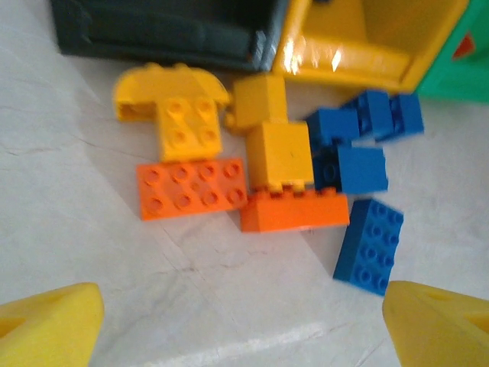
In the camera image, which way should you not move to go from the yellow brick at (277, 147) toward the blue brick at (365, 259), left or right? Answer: Left.
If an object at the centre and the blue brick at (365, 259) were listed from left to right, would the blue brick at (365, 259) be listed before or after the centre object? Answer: After.
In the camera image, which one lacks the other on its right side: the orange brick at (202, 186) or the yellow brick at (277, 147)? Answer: The yellow brick.
